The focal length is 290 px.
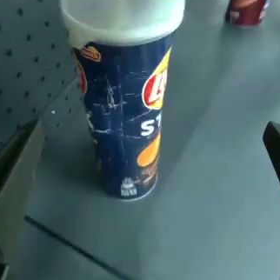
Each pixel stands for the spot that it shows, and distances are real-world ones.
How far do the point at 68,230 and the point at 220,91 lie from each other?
0.279 meters

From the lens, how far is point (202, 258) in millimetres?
277

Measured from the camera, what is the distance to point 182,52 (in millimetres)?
478

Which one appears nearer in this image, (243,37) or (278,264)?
(278,264)

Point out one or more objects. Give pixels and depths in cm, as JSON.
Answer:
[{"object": "can", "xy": [121, 95], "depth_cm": 18.8}]

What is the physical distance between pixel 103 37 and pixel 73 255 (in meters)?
0.213

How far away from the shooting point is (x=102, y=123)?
8.58 inches

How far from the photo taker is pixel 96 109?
0.207 meters

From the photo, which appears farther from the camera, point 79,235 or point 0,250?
point 79,235

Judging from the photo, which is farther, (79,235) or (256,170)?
(256,170)

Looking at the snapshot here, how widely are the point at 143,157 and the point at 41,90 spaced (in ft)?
0.474

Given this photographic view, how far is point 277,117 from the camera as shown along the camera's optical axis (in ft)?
1.273

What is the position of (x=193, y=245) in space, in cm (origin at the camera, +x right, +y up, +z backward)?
(5.3, -10.5, -28.4)

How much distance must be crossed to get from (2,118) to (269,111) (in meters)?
0.331

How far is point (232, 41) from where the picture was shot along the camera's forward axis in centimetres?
49.8

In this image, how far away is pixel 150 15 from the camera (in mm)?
162

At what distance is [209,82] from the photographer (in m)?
0.433

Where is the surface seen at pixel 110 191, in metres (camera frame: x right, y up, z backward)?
(-0.032, -0.056, -0.307)
